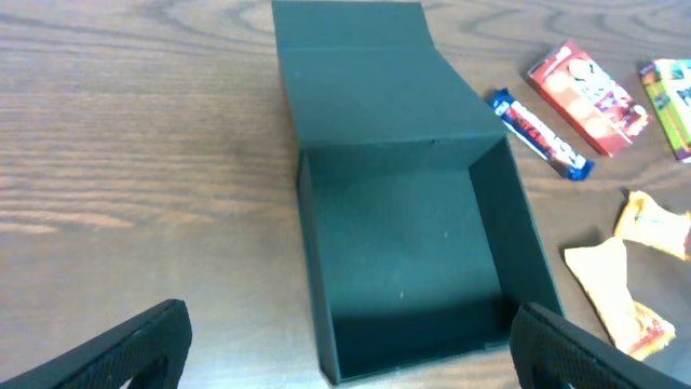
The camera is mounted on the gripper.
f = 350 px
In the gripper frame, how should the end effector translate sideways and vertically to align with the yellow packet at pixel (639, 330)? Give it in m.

0.301 to the right, then 0.210 down

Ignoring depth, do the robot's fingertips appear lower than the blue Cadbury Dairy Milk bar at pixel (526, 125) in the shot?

yes

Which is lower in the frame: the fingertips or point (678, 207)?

the fingertips

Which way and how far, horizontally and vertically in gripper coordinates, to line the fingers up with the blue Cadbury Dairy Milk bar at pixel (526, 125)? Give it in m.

0.210 to the right, then 0.036 down

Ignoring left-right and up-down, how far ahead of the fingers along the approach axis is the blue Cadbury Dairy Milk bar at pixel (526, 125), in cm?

33.5

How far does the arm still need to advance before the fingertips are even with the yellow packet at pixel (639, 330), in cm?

19.0

